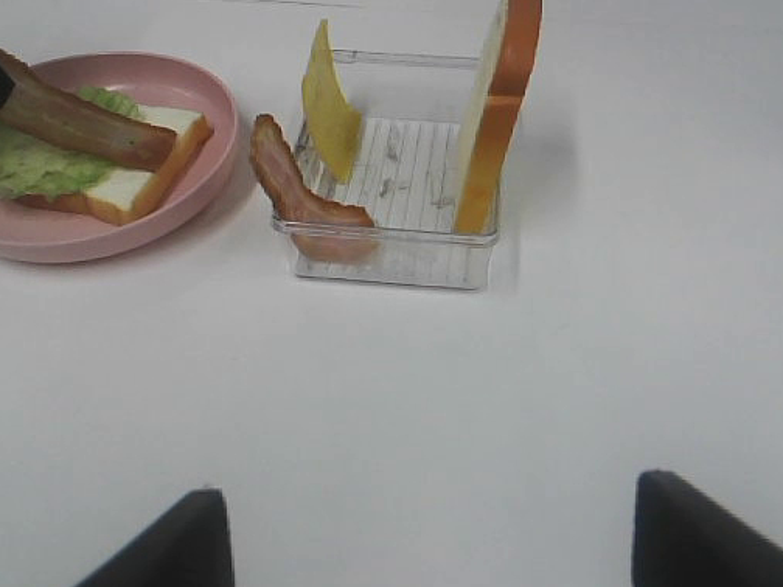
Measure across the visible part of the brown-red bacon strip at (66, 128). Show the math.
True span: about 3.4 cm
Edge pixels: (58, 147), (81, 99)
Apparent span = sqrt((81 - 58)^2 + (147 - 99)^2) = 53 px
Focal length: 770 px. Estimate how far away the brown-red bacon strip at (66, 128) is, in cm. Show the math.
Depth = focal length * true span / apparent span = 770 * 3.4 / 53 = 49.4 cm
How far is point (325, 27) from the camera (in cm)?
52.6
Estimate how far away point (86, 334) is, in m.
0.449
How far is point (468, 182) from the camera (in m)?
0.461
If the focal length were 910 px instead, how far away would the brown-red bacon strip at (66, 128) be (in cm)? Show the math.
Depth = focal length * true span / apparent span = 910 * 3.4 / 53 = 58.4 cm
